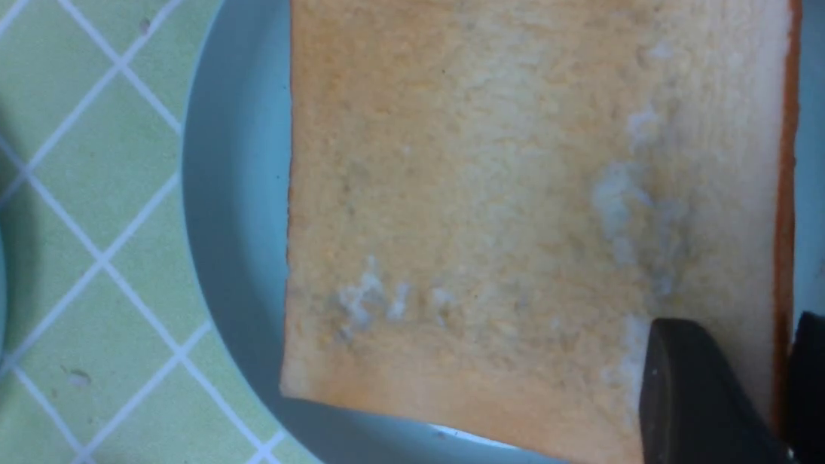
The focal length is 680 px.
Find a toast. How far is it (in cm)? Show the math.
Pixel: (545, 82)
Edge pixels: (290, 184), (792, 194)
Size in the image = √((792 − 290)² + (194 − 184)²) = 502 px
True size ≈ 9.8 cm
Distance from the camera = focal length × true size / size in the image = 680 × 9.8 / 502 = 13.3 cm
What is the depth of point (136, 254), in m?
0.214
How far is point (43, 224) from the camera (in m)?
0.220
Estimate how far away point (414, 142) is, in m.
0.138
